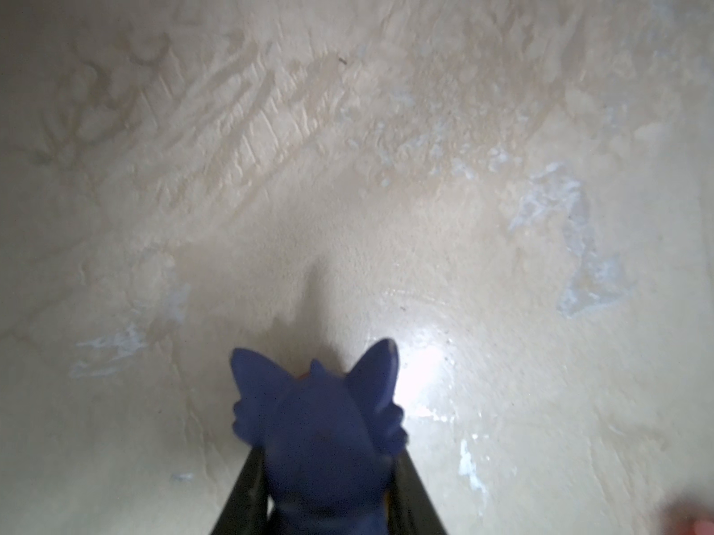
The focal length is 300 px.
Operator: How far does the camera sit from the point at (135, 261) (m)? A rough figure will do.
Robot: Estimated at 0.09 meters.
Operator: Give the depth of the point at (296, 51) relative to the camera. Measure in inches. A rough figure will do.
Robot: Somewhere near 4 inches.
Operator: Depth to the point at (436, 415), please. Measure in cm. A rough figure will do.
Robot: 12 centimeters or so.
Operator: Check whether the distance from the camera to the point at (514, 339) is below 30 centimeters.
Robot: Yes
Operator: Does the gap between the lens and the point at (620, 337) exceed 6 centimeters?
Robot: Yes
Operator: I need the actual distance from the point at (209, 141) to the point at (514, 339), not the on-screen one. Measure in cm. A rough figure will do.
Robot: approx 13 centimeters
